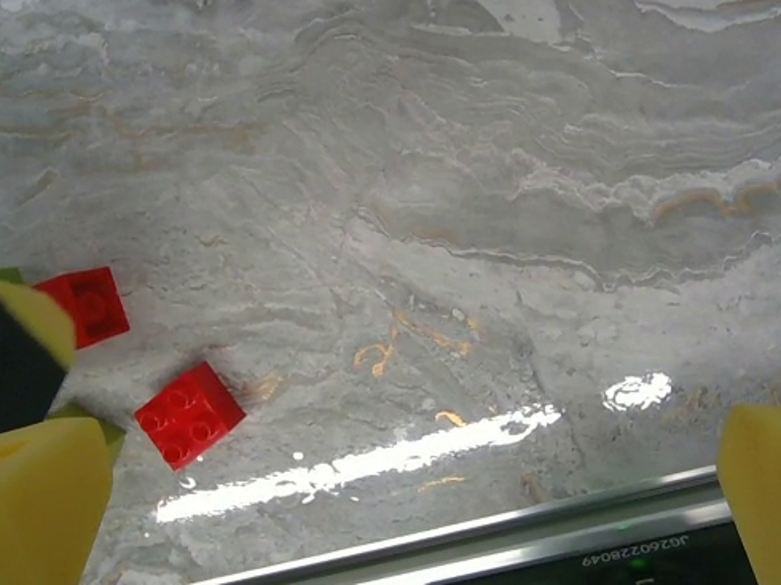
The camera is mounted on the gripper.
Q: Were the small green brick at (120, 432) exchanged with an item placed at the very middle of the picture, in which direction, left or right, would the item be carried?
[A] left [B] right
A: A
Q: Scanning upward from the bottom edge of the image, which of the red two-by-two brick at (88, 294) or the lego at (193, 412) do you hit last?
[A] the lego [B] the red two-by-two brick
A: B
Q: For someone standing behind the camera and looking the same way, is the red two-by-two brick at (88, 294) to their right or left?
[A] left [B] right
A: A
